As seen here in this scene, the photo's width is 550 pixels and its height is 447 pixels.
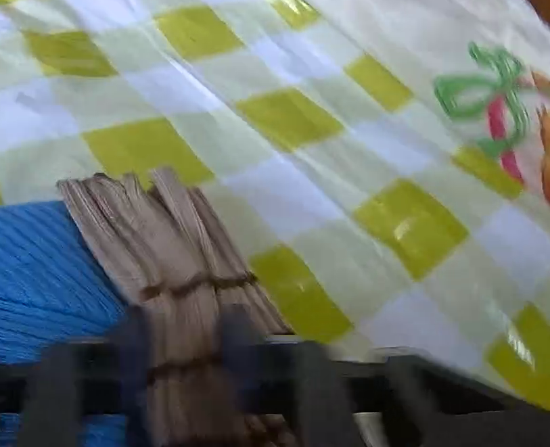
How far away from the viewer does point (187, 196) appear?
0.583ft

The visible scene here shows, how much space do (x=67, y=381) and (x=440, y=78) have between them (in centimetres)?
39.6

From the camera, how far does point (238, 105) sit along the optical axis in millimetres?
316

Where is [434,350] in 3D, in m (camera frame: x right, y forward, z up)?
(0.077, 0.226, -0.060)

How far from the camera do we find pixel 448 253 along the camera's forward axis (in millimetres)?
273

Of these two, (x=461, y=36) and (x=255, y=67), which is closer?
(x=255, y=67)

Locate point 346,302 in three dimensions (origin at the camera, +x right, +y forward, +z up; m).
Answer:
(0.034, 0.230, -0.036)

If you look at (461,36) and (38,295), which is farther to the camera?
(461,36)

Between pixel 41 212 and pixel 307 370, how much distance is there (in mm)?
113

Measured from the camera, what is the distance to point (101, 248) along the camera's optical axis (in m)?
0.150

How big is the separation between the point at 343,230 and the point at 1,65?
219 mm

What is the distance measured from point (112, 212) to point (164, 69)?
189mm

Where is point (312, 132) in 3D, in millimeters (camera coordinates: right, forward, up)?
(25, 315, 57)

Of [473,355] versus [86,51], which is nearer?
[473,355]

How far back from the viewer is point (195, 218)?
0.172 metres

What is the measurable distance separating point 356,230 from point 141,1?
0.245m

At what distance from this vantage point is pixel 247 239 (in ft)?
0.777

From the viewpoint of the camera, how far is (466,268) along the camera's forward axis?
0.883 ft

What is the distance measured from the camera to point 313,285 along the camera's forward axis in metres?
0.231

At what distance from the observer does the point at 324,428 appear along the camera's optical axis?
0.225 ft

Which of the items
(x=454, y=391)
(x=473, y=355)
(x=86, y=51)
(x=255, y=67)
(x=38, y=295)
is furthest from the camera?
(x=255, y=67)

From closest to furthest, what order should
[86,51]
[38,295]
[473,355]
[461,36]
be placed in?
[38,295] → [473,355] → [86,51] → [461,36]

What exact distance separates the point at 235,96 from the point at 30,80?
0.131 m
